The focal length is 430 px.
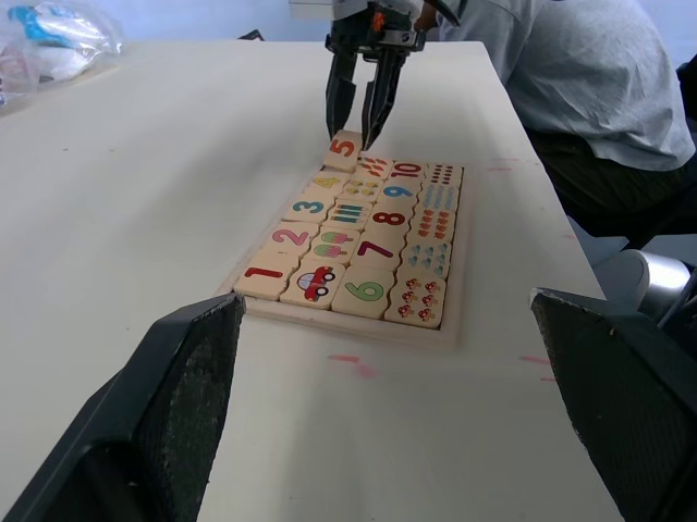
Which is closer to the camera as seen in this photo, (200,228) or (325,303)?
(325,303)

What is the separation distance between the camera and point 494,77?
56.0cm

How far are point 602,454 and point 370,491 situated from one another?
0.314ft

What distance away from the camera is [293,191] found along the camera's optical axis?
0.323 metres

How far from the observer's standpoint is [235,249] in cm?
26.5

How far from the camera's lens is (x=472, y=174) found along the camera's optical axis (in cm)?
34.2

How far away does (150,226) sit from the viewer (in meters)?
0.288

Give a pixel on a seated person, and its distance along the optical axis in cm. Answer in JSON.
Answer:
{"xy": [588, 76], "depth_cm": 82.9}

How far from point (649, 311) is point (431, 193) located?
0.824ft

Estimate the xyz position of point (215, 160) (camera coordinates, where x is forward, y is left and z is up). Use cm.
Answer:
(37.0, 11.7, 8.8)

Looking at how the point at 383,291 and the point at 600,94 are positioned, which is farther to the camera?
the point at 600,94

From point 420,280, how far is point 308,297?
6.2 centimetres

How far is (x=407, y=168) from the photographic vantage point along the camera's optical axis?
1.130ft

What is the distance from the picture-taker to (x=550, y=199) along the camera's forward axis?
31.0 centimetres

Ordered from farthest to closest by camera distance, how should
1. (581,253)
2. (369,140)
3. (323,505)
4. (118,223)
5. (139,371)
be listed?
(369,140) → (118,223) → (581,253) → (323,505) → (139,371)

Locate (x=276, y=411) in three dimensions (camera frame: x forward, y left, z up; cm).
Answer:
(17.6, 3.0, -6.2)

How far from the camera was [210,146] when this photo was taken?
0.394 m

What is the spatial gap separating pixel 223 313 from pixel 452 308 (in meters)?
0.154
